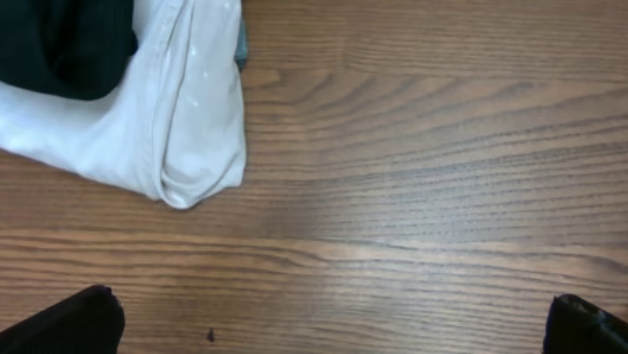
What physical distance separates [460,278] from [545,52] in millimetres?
181

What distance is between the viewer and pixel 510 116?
0.318 m

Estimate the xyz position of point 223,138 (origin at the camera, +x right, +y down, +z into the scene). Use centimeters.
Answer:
(-5.7, -2.4, 28.8)

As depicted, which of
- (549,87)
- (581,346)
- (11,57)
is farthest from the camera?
(549,87)

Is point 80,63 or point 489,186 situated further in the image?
point 489,186

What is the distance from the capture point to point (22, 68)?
0.221m

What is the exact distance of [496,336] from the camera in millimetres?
289

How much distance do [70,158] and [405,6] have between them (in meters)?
0.258

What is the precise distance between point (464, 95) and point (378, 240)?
0.404ft

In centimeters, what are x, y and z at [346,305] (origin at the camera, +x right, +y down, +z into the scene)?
(2.1, 8.3, 29.7)

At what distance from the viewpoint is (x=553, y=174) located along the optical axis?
0.309 m

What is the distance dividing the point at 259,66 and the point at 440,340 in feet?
0.741

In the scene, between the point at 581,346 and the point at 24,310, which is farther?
the point at 24,310

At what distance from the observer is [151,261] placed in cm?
30.7

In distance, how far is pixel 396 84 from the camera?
0.326m

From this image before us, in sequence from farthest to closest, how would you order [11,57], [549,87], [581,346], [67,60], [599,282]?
[549,87], [599,282], [67,60], [11,57], [581,346]

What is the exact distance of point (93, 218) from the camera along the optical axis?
0.314 metres

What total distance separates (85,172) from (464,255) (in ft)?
0.820

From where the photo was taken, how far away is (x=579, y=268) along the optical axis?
0.971 ft

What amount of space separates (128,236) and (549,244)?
0.283 metres

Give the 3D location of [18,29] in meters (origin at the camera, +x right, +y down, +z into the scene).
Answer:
(-0.135, -0.068, 0.209)

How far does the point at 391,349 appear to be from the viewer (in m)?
0.291

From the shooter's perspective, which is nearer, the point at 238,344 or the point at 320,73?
the point at 238,344
